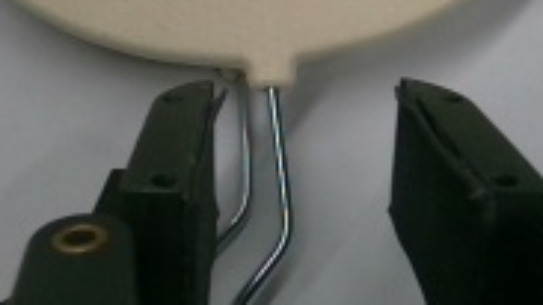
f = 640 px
1. Quick check: how far is the spot at (x=241, y=176) from the spot at (x=405, y=285)?
A. 12 mm
B. 36 mm
C. 21 mm
B
2. Tell me the distance between the camera and the spot at (x=48, y=99).
A. 128 mm
B. 253 mm
C. 65 mm
D. 33 mm
A
3. Could you check if the spot at (x=336, y=270) is closer to the camera than 60 mm?
A. Yes
B. No
B
4. If I'm looking through this camera, how far away is the spot at (x=271, y=140)?
A. 127 mm
B. 71 mm
A
5. What's the range from the camera to the spot at (x=301, y=164)?
A. 79 mm
B. 126 mm
C. 200 mm
D. 50 mm
B
6. depth of the spot at (x=405, y=285)
A. 118 mm
B. 169 mm
A
7. Guess how far the spot at (x=354, y=42) is from the lens.
A. 707 mm
B. 401 mm
C. 228 mm
D. 129 mm
D
